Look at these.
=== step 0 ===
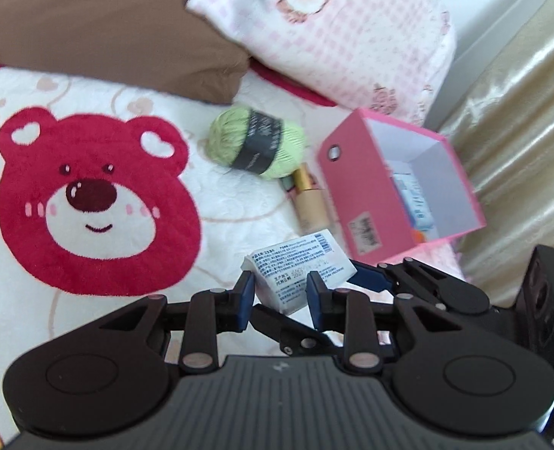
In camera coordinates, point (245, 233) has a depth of 32.1 cm.
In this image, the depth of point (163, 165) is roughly 29.9 cm.
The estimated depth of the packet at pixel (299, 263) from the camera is 18.1 cm.
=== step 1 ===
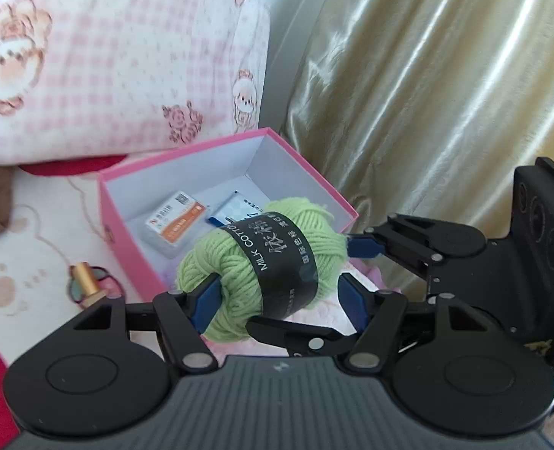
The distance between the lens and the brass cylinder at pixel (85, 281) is 26.8 cm.
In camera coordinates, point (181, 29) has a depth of 38.0 cm.
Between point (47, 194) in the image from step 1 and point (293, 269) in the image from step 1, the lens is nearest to point (293, 269) in the image from step 1.
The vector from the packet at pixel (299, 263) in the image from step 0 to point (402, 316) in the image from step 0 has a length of 10.2 cm.
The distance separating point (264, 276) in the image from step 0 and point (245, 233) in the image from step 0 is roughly 16.1 cm.
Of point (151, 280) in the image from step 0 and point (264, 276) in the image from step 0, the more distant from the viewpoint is point (151, 280) in the image from step 0.
